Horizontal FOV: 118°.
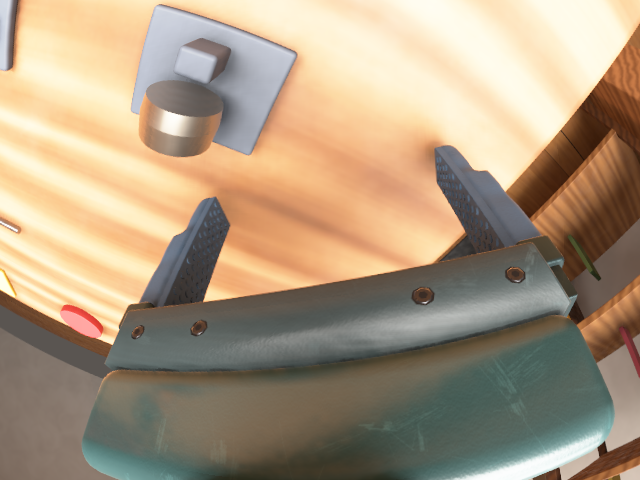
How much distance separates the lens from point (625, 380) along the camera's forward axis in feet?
3.54

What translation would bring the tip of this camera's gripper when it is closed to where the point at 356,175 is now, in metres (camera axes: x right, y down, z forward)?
(0.017, -0.008, 0.009)

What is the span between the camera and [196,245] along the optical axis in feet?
0.41

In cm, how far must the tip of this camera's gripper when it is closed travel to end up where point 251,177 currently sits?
4.1

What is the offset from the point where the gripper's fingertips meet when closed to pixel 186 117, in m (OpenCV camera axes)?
(-0.049, -0.017, -0.055)

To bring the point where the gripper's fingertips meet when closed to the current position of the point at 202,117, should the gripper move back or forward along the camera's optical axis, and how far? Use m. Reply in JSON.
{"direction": "back", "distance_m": 0.051}

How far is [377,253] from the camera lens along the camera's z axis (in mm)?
200

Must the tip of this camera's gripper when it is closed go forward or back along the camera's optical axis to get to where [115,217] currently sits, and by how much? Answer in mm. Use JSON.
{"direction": "forward", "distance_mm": 29}

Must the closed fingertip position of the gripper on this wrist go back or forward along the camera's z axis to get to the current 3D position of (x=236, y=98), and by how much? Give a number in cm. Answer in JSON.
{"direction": "back", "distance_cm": 2.7}

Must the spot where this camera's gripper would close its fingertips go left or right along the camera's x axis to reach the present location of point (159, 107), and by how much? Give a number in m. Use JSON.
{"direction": "left", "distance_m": 0.058}

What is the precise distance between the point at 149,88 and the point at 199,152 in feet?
0.11

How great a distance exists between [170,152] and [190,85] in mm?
33

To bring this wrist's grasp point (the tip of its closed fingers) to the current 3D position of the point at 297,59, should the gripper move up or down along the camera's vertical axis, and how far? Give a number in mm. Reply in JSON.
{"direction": "up", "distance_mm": 51}

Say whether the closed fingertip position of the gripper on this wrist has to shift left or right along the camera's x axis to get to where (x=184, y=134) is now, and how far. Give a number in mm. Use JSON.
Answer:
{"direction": "left", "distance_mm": 51}

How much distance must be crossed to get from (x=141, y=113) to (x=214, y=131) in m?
0.03

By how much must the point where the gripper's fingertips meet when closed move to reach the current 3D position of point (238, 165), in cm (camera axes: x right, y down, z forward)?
(-4.5, -1.3, 0.5)

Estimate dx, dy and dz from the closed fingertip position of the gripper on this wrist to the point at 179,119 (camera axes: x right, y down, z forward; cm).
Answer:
(-5.1, -1.6, -5.6)

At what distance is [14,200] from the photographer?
0.542 feet

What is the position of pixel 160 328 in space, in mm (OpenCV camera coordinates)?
(-41, 23, 70)

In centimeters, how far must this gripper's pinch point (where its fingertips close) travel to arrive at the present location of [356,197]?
2.6
